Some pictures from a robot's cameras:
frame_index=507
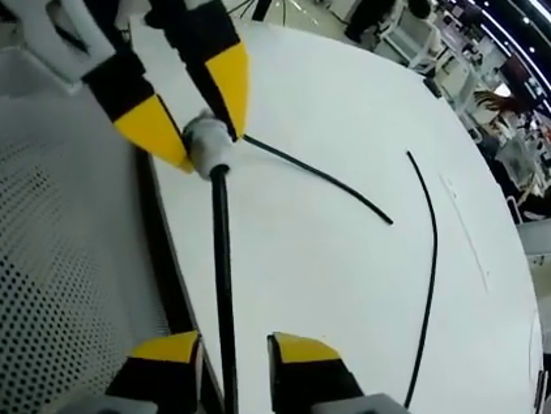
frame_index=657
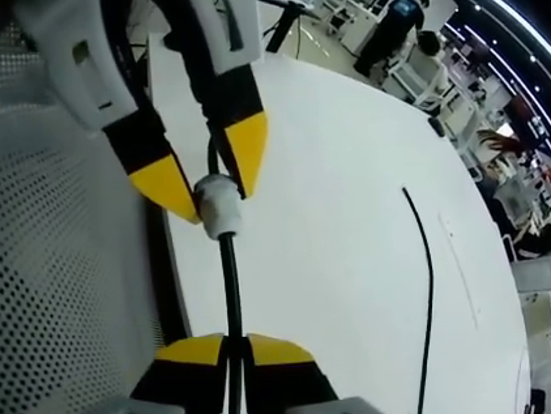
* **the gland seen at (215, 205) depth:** 4.6 in
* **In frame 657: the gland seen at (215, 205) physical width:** 0.7 in
